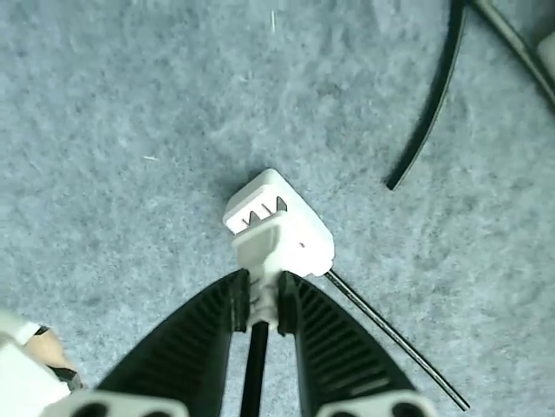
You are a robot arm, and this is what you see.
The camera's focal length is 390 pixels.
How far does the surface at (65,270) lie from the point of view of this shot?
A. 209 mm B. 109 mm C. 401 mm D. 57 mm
A
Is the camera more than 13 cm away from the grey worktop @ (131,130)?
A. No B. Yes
B
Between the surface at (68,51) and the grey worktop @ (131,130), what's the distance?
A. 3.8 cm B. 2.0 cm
A
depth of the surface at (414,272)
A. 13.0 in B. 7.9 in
B
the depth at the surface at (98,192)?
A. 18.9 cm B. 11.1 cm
A
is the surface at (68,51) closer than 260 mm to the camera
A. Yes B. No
A
